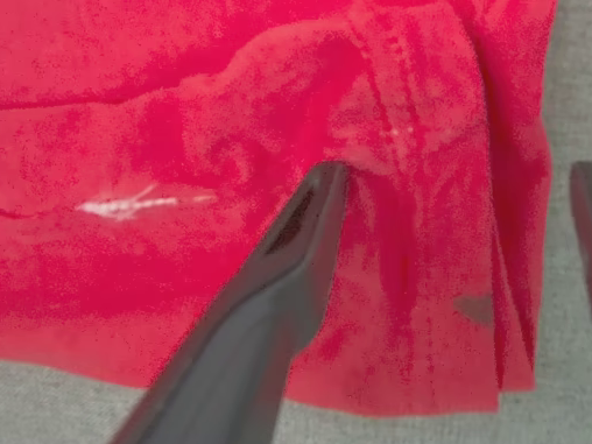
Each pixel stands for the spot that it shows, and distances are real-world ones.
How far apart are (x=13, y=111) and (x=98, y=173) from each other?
0.98 inches

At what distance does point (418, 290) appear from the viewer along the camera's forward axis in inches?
5.01

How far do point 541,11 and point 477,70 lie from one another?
19 mm

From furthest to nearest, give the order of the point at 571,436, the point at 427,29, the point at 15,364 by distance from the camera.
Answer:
the point at 15,364 > the point at 571,436 > the point at 427,29

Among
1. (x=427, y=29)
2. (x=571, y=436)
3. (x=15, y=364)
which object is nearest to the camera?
(x=427, y=29)

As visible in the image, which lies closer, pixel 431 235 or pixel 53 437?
pixel 431 235

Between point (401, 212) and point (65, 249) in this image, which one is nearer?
point (401, 212)

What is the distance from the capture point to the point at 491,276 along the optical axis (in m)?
0.121

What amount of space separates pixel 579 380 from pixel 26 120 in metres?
0.137

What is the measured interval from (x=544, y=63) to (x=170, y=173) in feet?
0.273

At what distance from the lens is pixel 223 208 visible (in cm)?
13.1

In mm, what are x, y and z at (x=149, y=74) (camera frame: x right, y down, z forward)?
(-31, -33, 133)

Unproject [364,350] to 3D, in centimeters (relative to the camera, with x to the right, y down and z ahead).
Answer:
(1.6, 2.9, 13.5)

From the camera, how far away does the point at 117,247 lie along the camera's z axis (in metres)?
0.141

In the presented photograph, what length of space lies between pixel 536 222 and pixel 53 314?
0.112 m

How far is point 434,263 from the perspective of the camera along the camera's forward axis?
124 millimetres

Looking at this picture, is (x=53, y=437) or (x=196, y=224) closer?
(x=196, y=224)

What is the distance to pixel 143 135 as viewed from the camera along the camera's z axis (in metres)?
0.132

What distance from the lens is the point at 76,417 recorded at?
6.49 inches

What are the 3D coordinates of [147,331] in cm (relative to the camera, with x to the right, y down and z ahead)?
(-3.2, 2.4, 14.5)

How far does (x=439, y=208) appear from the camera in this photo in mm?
119

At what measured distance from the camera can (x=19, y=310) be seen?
15.3 cm

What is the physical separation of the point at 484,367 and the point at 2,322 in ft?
0.367
